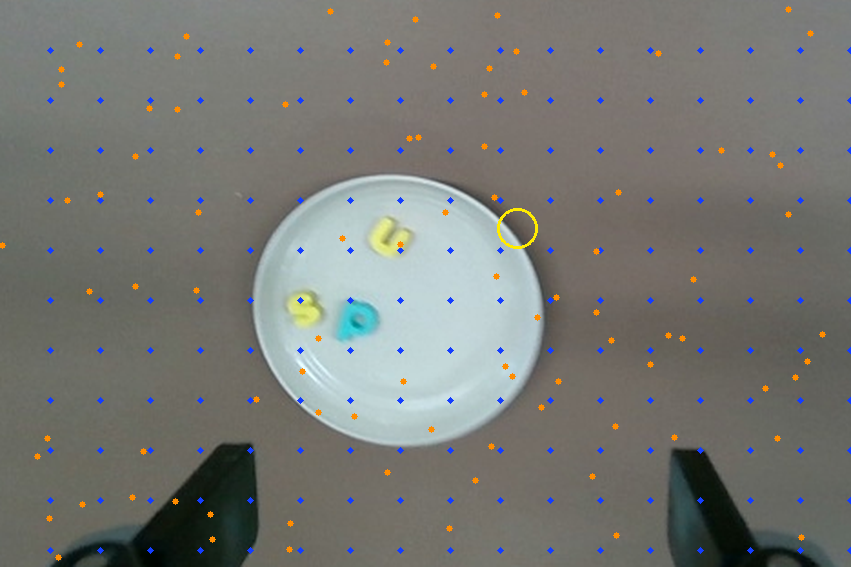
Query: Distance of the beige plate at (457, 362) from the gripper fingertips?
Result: It measures 14in.
